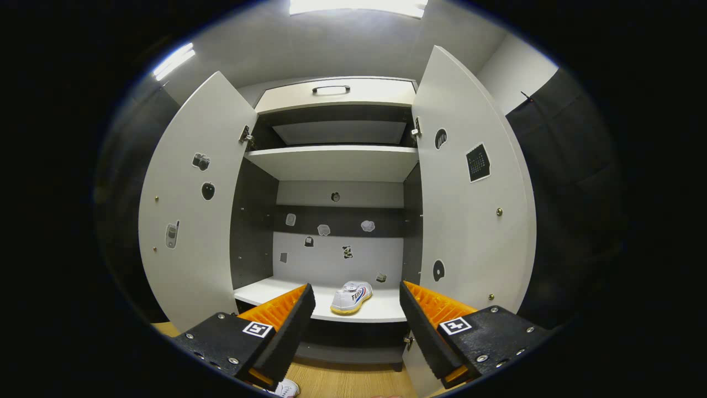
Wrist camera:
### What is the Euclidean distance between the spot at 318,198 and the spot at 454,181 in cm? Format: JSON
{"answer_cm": 57.4}

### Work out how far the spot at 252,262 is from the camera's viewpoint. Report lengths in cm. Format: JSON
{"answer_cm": 49.2}

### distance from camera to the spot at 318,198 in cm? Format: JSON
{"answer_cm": 71.4}

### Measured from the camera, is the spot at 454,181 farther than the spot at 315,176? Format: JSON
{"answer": false}

